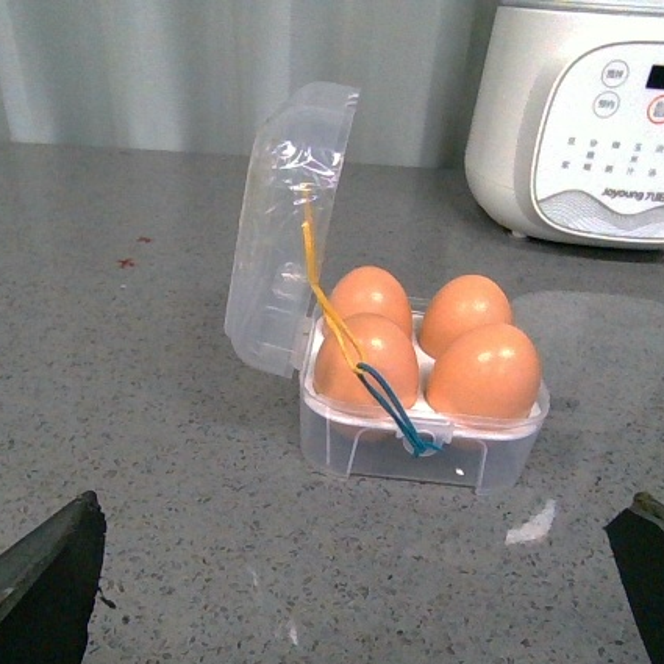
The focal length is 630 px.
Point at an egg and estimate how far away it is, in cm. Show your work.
Position in the image: (471, 303)
Edge pixels: (420, 330), (502, 291)
Apparent size = √((502 − 420)² + (330 − 291)²) = 91 px
True size ≈ 3.9 cm
Distance from the camera = focal length × true size / apparent size = 630 × 3.9 / 91 = 27.0 cm
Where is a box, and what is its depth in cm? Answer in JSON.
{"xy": [297, 155], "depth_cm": 19.3}
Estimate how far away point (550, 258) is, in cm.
48.1
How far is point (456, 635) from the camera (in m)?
0.194
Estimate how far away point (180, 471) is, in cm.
25.3
